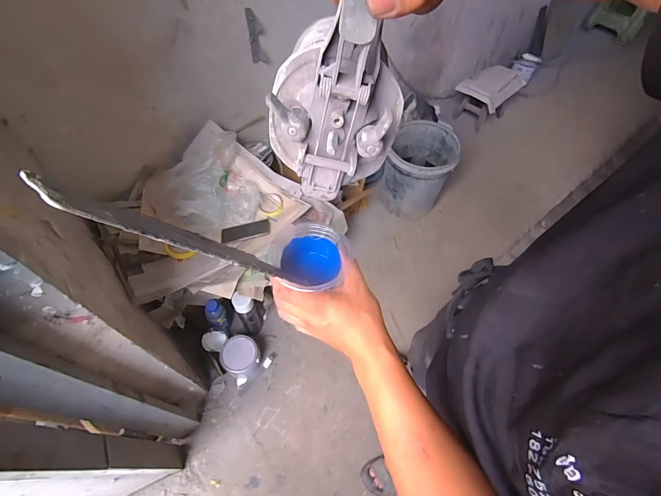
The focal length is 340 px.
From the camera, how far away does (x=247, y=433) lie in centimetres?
115.8

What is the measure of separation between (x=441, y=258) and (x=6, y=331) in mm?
1503

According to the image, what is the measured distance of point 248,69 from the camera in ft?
3.930

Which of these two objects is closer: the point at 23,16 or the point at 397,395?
the point at 397,395

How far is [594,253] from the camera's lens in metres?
0.228

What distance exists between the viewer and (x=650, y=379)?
0.155 m

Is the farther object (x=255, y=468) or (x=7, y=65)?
(x=255, y=468)

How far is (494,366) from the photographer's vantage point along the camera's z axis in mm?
295

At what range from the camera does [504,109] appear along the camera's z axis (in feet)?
7.674

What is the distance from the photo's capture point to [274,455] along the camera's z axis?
112.5cm

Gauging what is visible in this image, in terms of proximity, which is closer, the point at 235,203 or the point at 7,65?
the point at 7,65

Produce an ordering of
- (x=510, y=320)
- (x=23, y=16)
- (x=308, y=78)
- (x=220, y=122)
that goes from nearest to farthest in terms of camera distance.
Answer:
(x=308, y=78) → (x=510, y=320) → (x=23, y=16) → (x=220, y=122)

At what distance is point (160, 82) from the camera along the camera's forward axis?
41.40 inches

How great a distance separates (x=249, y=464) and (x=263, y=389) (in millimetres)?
230

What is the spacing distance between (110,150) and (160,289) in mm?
474

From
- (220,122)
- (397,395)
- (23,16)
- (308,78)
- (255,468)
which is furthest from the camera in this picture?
(220,122)

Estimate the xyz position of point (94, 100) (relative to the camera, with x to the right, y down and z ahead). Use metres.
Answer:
(-0.676, -0.422, 0.966)

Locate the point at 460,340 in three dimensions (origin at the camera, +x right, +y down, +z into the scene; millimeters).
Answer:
(135, 96, 348)

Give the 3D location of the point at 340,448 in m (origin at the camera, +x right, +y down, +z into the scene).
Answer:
(0.035, 0.679, 1.139)

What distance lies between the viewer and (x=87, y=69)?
911 mm

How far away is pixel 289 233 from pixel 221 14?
988 millimetres

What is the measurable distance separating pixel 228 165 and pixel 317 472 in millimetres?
1061

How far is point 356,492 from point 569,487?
1.103m
